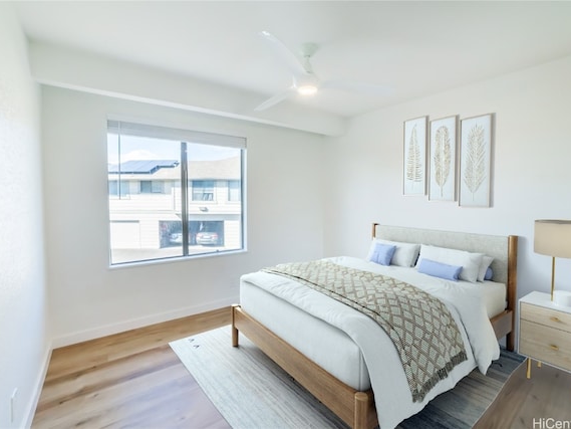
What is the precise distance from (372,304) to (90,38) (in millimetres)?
2836

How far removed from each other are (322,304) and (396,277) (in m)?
1.06

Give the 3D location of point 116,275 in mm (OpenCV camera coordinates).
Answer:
(-1777, 647, 3262)

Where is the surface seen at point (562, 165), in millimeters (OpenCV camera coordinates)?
(2404, -426, 2566)

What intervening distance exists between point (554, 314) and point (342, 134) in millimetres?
3232

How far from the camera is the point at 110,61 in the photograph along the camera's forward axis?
2.72 metres

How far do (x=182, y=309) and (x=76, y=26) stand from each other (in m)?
2.89

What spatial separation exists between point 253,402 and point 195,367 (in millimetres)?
701

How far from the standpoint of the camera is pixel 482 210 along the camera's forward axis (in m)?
3.09

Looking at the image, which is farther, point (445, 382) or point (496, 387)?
point (496, 387)

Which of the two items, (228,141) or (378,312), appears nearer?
(378,312)

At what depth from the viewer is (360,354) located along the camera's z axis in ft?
5.56

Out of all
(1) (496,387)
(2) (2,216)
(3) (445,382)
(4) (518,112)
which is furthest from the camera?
(4) (518,112)

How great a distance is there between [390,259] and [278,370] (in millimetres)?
1752

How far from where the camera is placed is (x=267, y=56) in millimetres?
2584

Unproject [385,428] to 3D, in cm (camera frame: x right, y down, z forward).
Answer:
(54, 115, 162)

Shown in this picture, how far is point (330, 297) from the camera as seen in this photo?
2253mm

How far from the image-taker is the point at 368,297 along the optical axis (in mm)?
2146

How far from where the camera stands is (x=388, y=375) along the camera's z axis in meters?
1.68

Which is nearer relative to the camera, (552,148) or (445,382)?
(445,382)

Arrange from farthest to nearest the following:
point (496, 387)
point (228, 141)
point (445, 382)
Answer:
point (228, 141) > point (496, 387) > point (445, 382)

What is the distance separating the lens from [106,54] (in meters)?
2.60

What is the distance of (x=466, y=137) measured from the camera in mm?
3158
